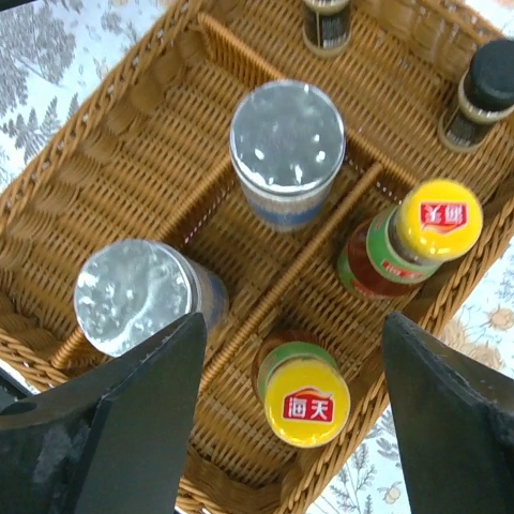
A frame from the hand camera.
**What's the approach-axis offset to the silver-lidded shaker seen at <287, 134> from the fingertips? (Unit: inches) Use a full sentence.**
Counting only the direction the gripper points, the silver-lidded shaker seen at <287, 134> is ahead of the jaw tips by 4.4 inches.

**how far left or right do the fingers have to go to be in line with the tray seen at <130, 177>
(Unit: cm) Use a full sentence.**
The lateral shift required before the jaws line up with the tray seen at <130, 177> is 13.2 centimeters left.

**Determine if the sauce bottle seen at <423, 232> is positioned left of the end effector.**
no

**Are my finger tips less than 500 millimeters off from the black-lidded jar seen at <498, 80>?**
yes

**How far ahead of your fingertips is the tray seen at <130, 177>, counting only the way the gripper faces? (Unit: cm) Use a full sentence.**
The gripper's remaining advance to be level with the tray seen at <130, 177> is 21.2 centimeters.

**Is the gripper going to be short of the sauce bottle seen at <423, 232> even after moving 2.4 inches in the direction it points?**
no

